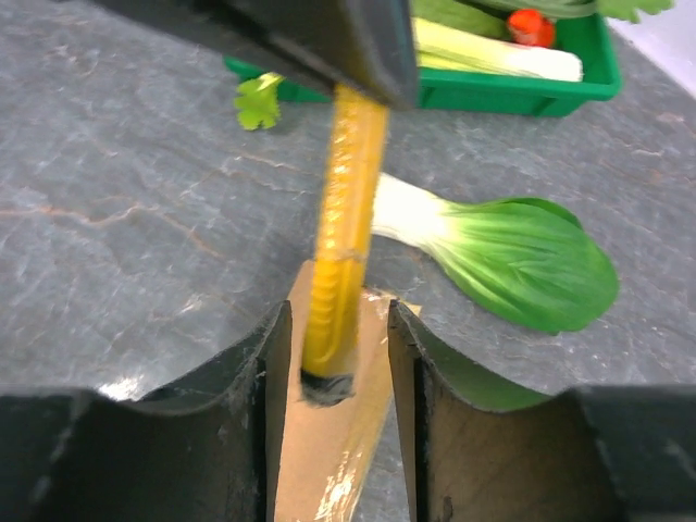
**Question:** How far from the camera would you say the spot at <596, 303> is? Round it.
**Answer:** 0.33 m

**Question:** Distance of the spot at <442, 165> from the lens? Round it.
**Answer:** 0.41 m

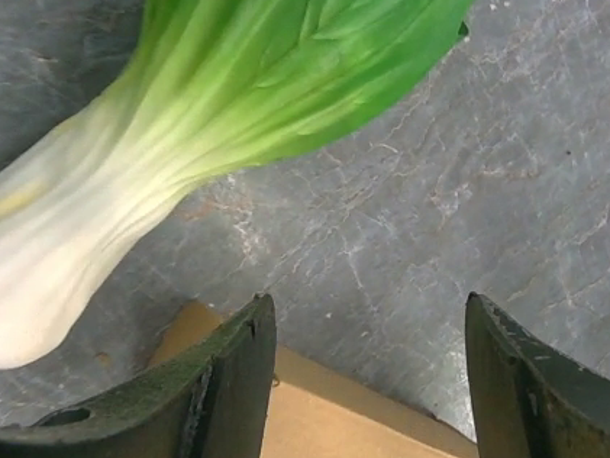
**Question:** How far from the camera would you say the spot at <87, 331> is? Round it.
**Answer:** 0.25 m

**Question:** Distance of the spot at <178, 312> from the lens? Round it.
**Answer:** 0.26 m

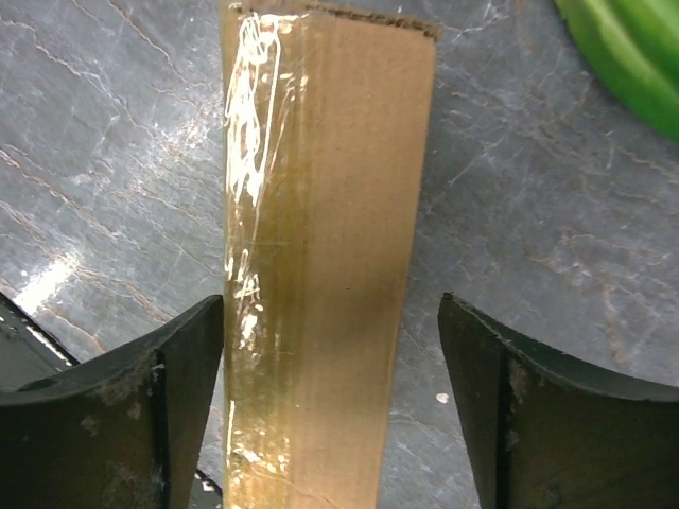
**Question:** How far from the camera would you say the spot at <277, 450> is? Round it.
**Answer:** 0.13 m

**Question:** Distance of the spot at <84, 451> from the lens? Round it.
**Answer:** 0.07 m

